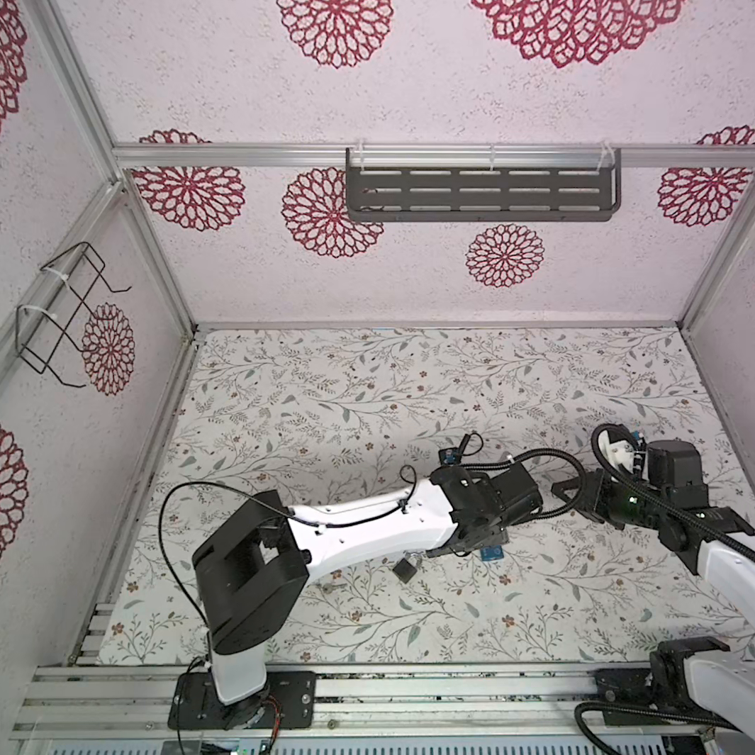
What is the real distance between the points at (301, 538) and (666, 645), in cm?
52.5
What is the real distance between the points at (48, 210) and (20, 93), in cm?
16.0
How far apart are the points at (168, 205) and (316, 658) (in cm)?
86.7
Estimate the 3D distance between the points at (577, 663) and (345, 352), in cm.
74.0
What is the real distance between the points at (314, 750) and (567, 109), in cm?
106.2
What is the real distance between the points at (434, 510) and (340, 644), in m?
0.393
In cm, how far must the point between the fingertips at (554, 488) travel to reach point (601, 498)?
10.9
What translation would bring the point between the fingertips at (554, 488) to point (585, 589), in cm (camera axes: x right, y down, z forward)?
5.5, 16.8, 1.7
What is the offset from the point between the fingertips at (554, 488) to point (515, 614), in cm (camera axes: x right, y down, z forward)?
-6.3, 19.8, -0.7
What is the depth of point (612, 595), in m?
0.854
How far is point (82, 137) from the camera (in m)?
0.893
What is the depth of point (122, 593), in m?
0.857
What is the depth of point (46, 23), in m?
0.769
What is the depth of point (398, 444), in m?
1.044
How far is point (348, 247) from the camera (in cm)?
112.4
